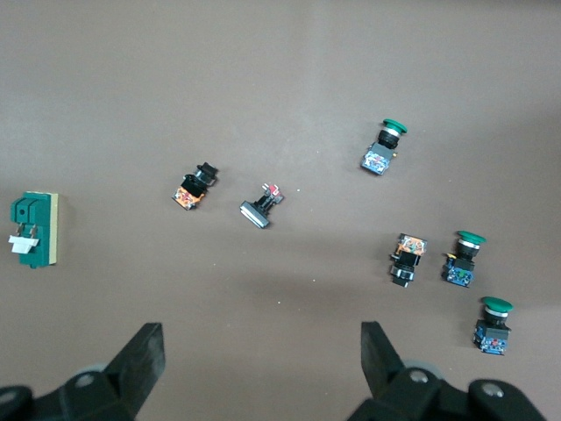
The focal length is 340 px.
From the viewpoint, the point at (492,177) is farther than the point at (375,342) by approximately 37.5 centimetres.
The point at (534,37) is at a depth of 48.3 centimetres.
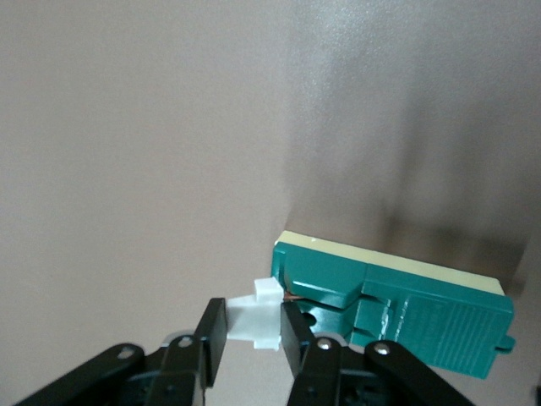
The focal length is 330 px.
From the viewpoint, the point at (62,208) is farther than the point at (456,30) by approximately 12.2 centimetres.
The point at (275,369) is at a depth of 24.1 centimetres.
